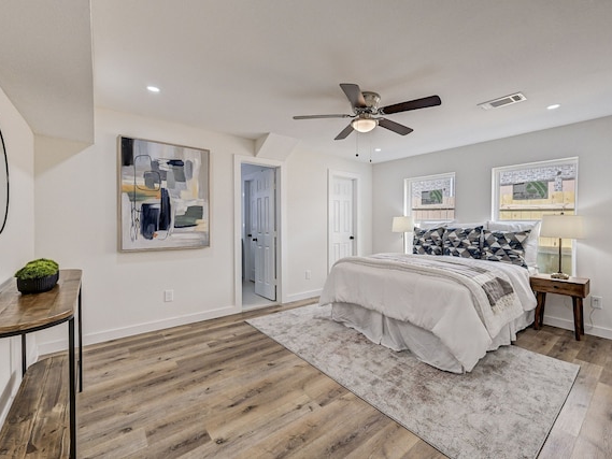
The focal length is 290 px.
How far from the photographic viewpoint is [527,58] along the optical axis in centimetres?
196

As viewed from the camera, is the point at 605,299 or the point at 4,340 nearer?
the point at 4,340

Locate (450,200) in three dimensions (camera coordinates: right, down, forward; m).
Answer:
(2.29, -0.46, 4.46)

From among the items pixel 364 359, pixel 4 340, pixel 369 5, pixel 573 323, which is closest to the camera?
pixel 369 5

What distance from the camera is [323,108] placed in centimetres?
292

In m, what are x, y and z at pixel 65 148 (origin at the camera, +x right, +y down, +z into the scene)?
(-2.27, -0.76, 2.86)

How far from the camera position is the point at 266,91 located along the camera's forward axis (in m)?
2.60

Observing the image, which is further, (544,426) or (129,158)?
(129,158)

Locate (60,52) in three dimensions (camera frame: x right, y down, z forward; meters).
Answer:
(-1.17, -0.85, 1.45)

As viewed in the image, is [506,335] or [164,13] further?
[506,335]

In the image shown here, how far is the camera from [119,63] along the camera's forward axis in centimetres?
219

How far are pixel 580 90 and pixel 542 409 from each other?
8.53ft

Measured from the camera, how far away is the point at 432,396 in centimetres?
199

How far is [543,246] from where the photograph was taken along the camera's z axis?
3486 mm

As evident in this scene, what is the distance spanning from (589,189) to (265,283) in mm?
4417

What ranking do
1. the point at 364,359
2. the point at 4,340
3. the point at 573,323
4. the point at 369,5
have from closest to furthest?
the point at 369,5 → the point at 4,340 → the point at 364,359 → the point at 573,323

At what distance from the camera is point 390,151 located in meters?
4.65

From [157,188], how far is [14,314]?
217 cm

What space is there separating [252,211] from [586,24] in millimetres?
4505

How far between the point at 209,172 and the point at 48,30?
237cm

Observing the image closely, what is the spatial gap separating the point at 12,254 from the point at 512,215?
5083mm

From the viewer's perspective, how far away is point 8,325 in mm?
1179

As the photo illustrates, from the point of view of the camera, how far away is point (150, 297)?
3.33m
